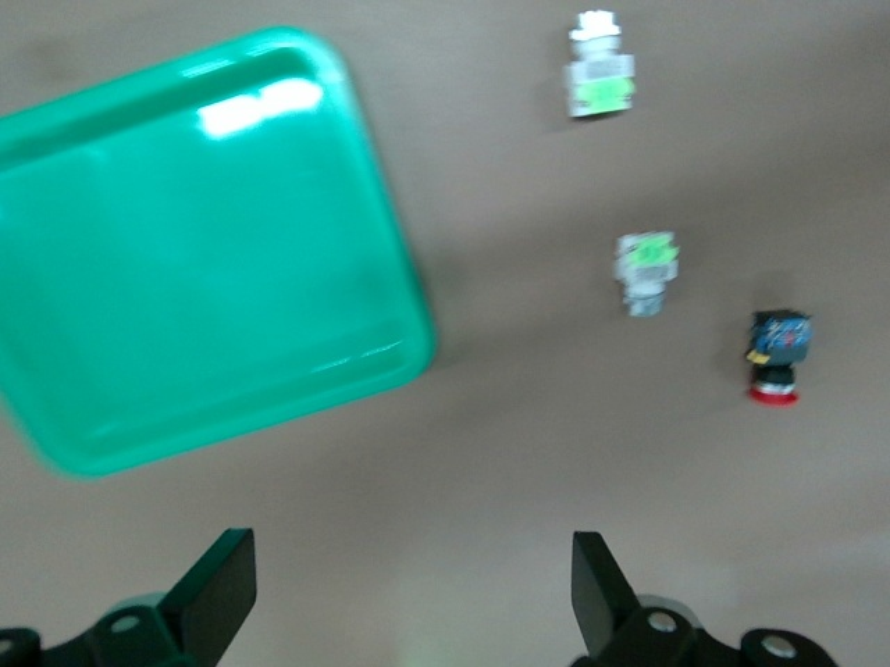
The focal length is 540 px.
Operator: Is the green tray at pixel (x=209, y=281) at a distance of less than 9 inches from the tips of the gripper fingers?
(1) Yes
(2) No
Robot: (2) No
